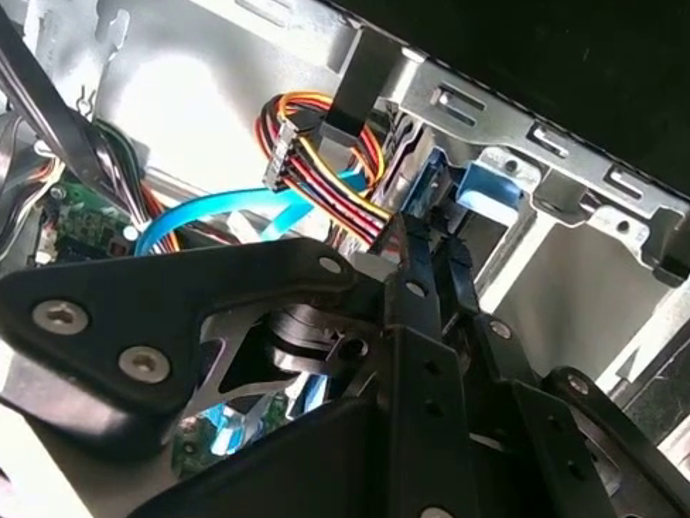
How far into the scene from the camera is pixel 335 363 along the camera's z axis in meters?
0.11

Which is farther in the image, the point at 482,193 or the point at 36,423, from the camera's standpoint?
the point at 482,193

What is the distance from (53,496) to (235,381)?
0.127 feet

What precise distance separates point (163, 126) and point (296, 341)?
0.24 m

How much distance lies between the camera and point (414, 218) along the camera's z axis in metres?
0.15

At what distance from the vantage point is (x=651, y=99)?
0.383ft

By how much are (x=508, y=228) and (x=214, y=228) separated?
0.556 ft

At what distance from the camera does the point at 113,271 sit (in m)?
0.08

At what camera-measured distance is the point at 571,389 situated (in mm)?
111

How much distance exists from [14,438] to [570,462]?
0.08 m

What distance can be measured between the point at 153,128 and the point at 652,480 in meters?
0.29

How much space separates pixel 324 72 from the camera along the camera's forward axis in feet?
0.95

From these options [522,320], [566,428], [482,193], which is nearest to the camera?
[566,428]

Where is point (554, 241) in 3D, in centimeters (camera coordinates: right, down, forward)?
(10.5, -0.9, 27.5)

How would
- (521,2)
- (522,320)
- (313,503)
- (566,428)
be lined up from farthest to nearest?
(522,320) → (521,2) → (566,428) → (313,503)

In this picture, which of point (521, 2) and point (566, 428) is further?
point (521, 2)

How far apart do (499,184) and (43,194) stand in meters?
0.26

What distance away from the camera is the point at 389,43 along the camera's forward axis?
122 mm

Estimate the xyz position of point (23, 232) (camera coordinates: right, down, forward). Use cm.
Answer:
(-17.9, -1.4, 32.5)

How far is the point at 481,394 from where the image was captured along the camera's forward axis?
10.6 cm

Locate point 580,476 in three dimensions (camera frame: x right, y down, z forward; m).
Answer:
(0.036, 0.033, 0.081)

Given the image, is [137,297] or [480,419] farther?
[480,419]

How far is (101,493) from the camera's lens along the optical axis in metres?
0.07
